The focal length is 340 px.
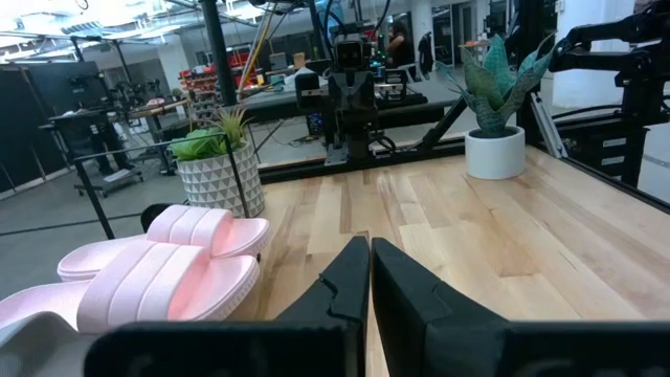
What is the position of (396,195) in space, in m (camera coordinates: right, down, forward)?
(0.082, 0.005, 0.482)

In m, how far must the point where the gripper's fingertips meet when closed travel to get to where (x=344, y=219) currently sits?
0.341

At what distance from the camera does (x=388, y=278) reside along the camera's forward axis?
7.9 centimetres

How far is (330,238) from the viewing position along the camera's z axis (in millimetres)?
419

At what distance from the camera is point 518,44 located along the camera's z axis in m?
0.598

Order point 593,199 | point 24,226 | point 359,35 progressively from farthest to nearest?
point 24,226 → point 359,35 → point 593,199

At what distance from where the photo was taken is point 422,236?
0.388 m

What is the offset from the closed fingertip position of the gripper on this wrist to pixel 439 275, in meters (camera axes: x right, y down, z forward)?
(0.088, 0.062, 0.218)

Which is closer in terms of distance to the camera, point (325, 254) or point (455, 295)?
point (455, 295)

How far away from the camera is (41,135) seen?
3.581 meters

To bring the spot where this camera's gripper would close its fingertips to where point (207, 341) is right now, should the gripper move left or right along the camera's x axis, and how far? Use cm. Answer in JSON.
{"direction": "left", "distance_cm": 2.4}

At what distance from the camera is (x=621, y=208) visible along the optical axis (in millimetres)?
364

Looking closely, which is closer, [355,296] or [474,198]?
[355,296]

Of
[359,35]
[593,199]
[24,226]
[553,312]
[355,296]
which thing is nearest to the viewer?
[355,296]

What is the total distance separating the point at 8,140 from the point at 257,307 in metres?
4.452

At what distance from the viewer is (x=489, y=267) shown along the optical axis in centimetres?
32.6

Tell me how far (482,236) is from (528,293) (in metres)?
0.088

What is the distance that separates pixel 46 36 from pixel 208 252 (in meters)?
4.563

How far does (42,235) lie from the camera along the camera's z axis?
2.580 meters

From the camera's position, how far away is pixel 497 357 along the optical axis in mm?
37

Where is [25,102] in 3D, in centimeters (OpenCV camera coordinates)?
(-321.0, -92.2, 344.9)

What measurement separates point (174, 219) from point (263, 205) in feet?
0.661

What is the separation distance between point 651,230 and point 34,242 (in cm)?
335.5

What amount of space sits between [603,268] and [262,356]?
1.190ft

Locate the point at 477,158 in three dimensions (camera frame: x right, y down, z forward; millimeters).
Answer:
(204, -49, 494)

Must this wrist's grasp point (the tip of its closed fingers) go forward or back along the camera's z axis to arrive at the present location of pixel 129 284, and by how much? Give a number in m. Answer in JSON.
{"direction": "forward", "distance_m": 0.157}

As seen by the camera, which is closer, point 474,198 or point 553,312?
point 553,312
